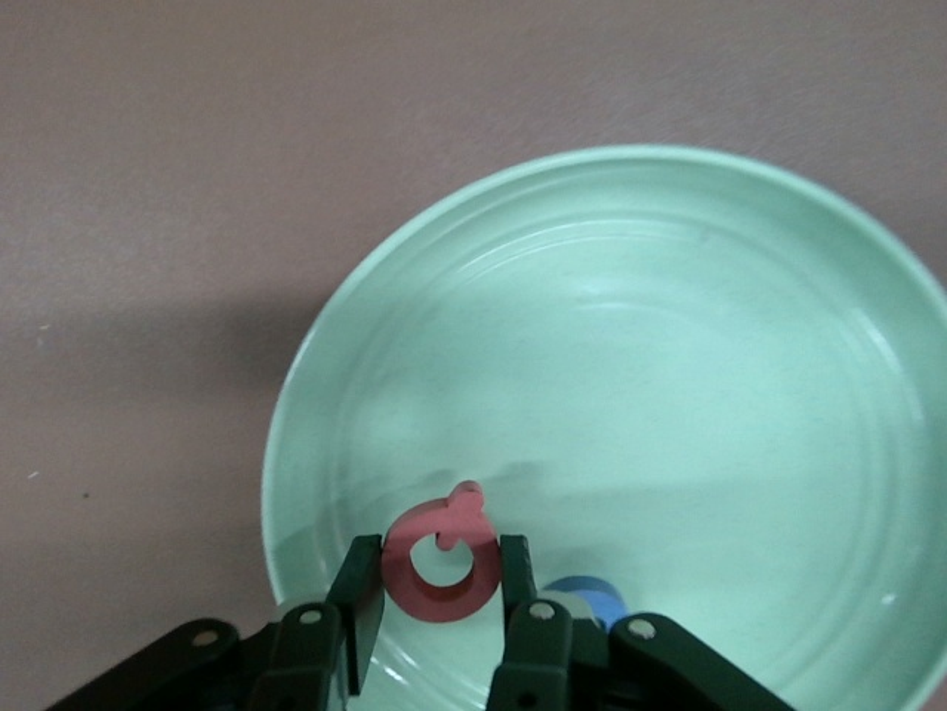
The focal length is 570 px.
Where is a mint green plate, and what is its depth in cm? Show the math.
Location: (678, 356)
Endpoints: (602, 577), (693, 149)
Size in pixels = √((693 − 602)² + (577 − 149)²) = 438 px
True size ≈ 12.6 cm
Depth = focal length × true size / size in pixels = 570 × 12.6 / 438 = 16.4 cm
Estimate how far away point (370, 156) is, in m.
0.166
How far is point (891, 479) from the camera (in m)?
0.164
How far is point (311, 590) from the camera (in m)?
0.166
